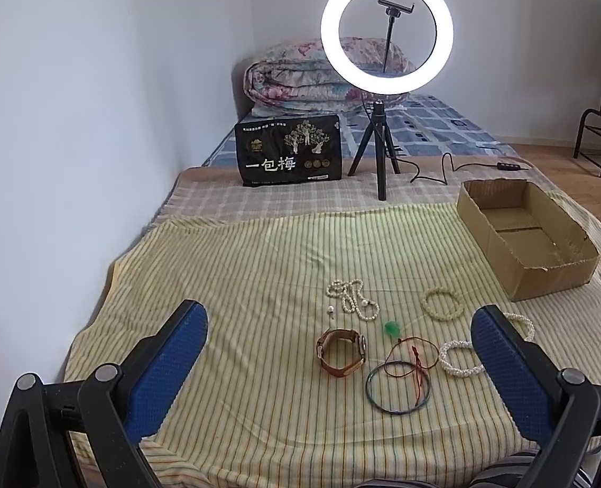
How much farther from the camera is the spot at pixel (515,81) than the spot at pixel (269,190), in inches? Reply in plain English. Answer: Roughly 32.6in.
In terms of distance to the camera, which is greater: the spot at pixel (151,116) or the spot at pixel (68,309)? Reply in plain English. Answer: The spot at pixel (151,116), by depth.
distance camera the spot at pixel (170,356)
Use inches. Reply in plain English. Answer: Maybe 3.4in.
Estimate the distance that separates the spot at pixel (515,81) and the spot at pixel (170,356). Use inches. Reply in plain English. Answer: They're about 89.1in apart.
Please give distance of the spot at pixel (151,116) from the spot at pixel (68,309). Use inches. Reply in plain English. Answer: Roughly 17.5in.
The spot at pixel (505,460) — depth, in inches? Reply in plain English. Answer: 8.3in or so.
